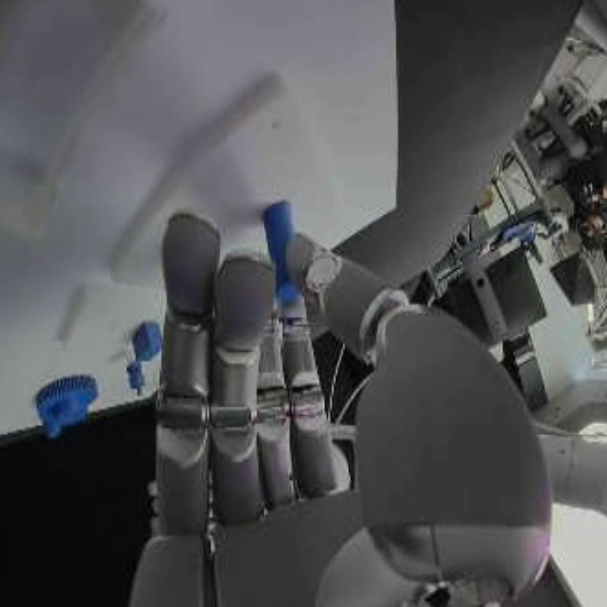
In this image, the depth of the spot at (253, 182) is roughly 12 cm.
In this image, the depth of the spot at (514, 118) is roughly 15 cm.
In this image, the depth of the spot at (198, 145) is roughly 9 cm.
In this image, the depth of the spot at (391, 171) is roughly 17 cm.
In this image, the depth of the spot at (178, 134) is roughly 8 cm.
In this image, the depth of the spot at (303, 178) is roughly 14 cm.
